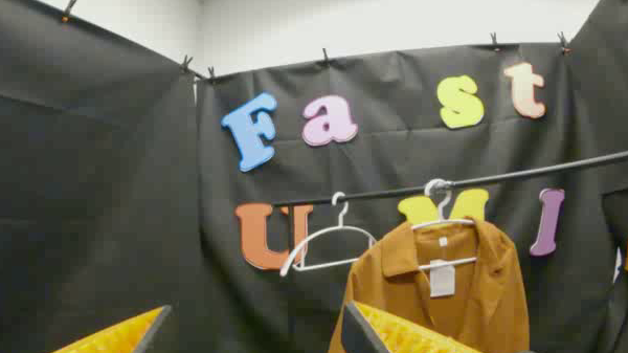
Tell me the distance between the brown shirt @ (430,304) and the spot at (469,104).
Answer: 0.909 m.
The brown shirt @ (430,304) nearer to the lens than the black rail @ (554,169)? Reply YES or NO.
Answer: NO.
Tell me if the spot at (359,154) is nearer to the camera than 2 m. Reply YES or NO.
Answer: YES.
